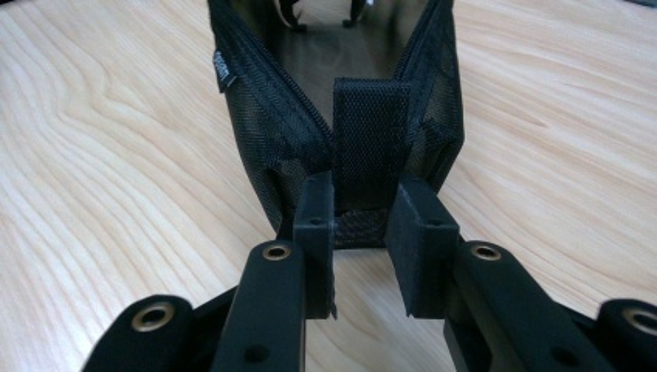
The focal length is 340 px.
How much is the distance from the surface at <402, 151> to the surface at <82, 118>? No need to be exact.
21 cm
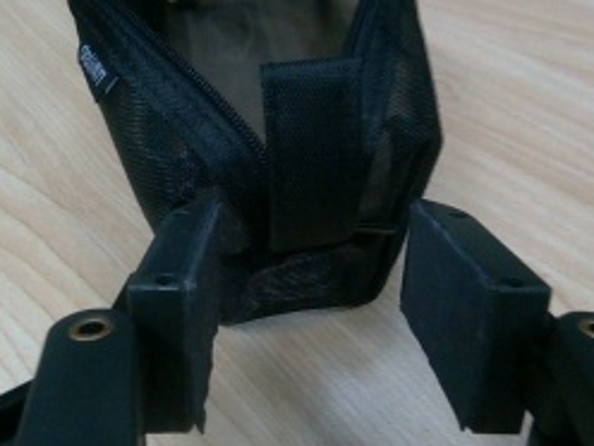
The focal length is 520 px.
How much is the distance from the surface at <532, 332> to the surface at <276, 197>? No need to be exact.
6 cm
